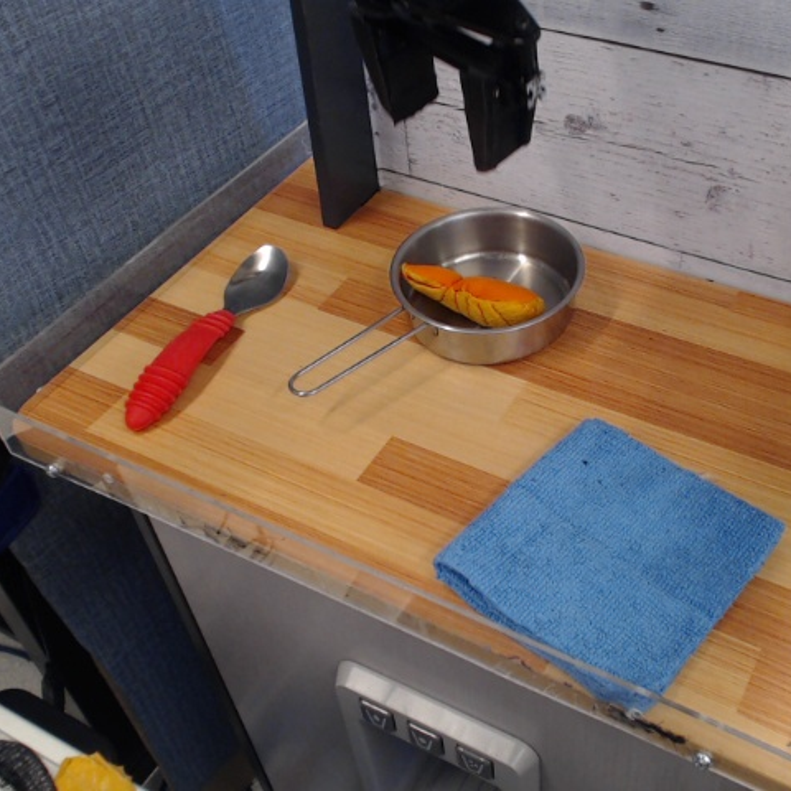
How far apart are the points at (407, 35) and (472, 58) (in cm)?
3.8
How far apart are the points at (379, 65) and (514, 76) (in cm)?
7.3
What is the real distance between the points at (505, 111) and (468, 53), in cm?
2.6
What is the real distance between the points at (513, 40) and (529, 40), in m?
0.006
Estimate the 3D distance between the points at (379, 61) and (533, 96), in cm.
7.7
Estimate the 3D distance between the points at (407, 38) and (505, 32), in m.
0.06
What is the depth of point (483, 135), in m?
0.39
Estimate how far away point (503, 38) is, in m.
0.35
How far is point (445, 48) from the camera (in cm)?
38.7
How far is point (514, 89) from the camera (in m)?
0.37
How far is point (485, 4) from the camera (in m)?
0.37
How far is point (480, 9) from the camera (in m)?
0.37
